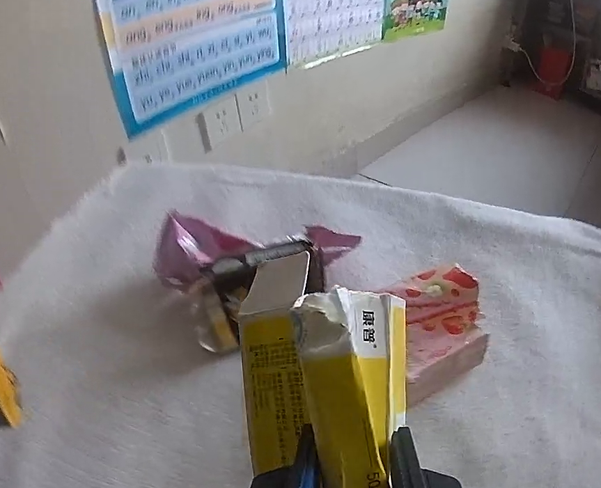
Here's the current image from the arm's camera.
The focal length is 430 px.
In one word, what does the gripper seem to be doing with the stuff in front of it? Grasping
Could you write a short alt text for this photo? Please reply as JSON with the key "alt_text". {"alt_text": "A gripper reaches toward crumpled packaging on a surface covered with white fabric, with colorful learning posters on the wall behind."}
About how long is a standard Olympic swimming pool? An Olympic swimming pool is 50 meters long.
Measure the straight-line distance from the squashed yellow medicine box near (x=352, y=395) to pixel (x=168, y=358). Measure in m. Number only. 0.200
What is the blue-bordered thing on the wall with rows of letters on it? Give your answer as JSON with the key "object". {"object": "pinyin learning poster"}
